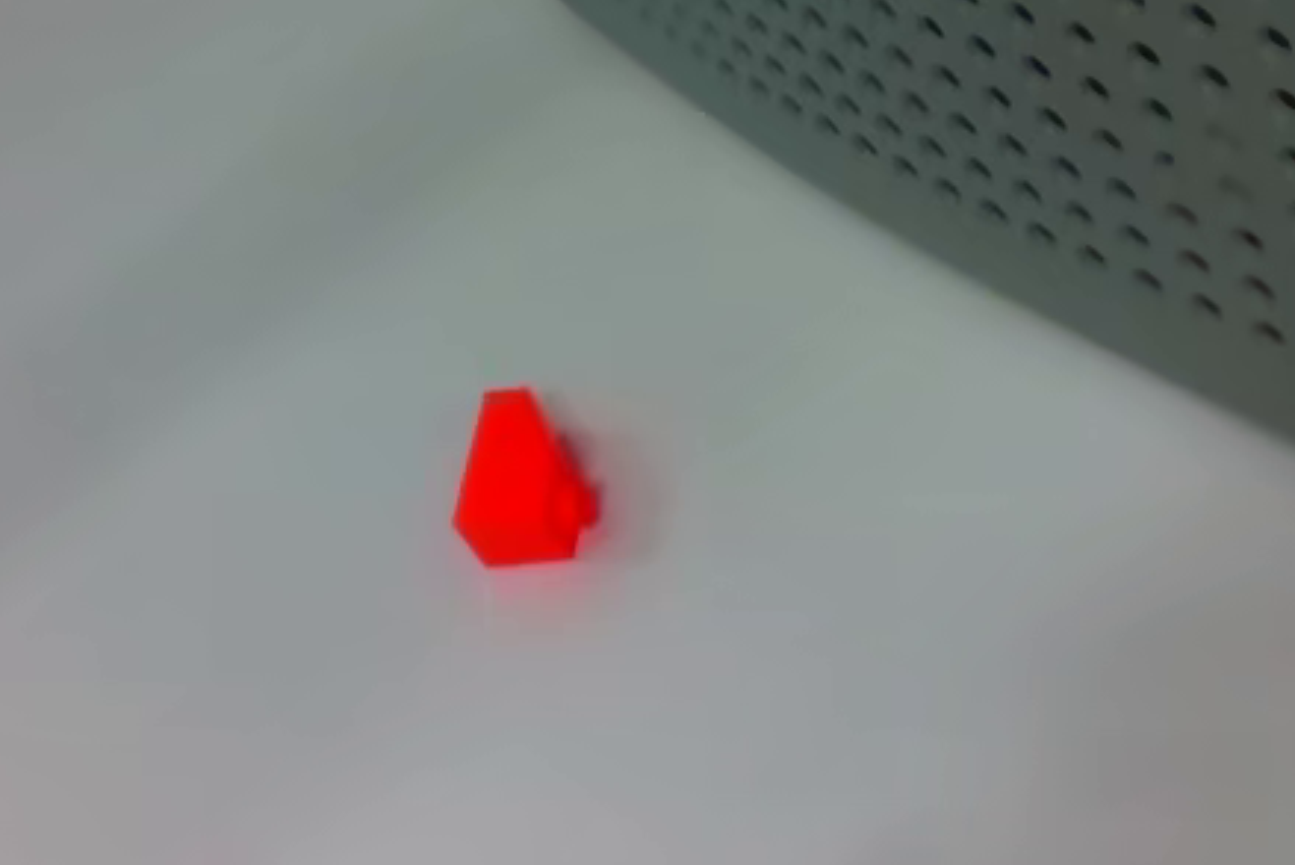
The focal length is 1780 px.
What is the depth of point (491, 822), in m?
0.299
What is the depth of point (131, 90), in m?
0.507
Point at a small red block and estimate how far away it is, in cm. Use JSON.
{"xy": [523, 509], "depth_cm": 32.2}
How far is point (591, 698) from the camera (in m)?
0.307
